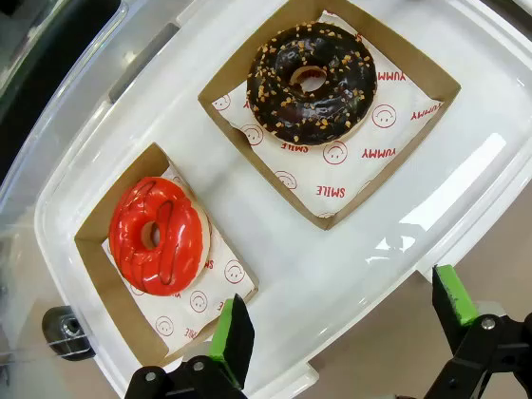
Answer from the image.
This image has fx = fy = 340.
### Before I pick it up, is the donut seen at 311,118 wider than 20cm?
nope

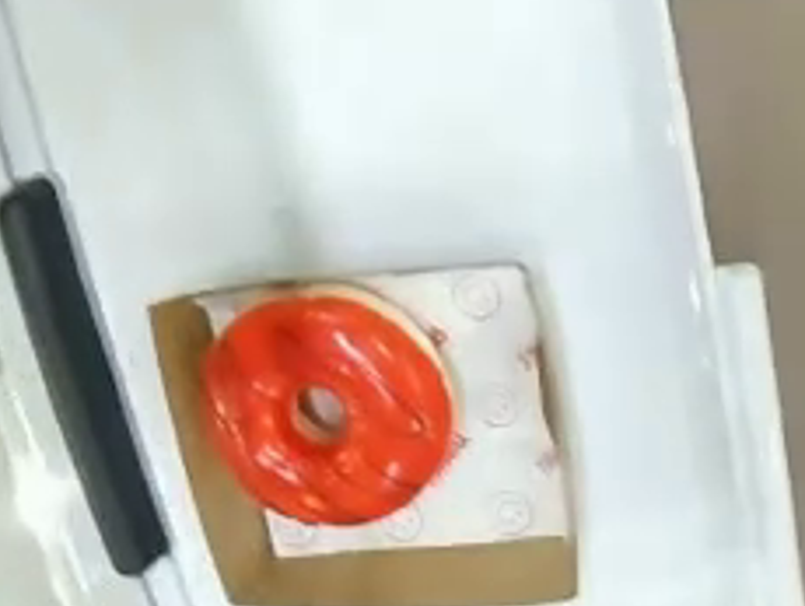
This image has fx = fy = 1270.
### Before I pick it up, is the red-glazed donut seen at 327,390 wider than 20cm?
nope

